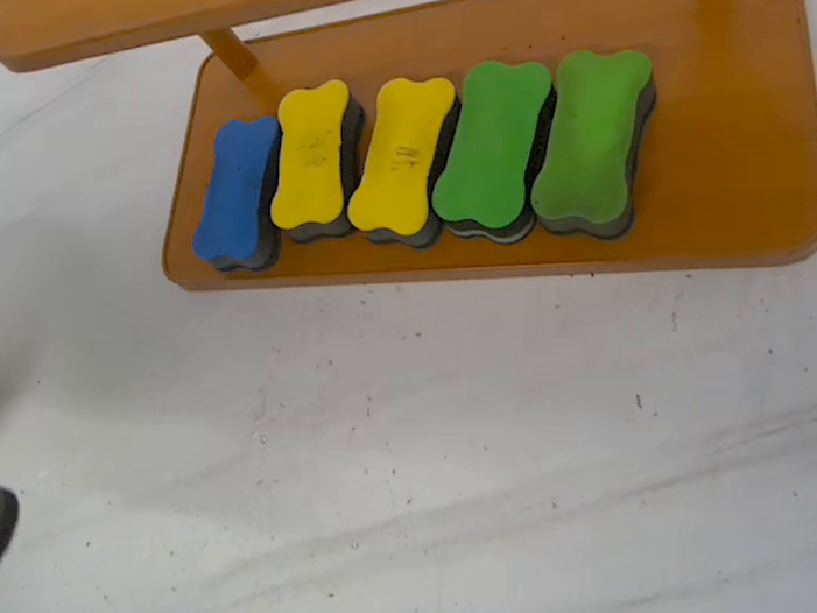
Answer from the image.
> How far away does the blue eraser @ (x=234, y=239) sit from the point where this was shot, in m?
Around 0.37m.
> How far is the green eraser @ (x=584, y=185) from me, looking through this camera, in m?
Roughly 0.30m from the viewpoint.
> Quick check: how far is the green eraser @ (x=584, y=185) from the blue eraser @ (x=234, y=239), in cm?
About 16cm, straight-line.
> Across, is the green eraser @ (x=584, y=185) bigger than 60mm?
No.
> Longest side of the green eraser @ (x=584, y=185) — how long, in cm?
Around 7cm, longest side.
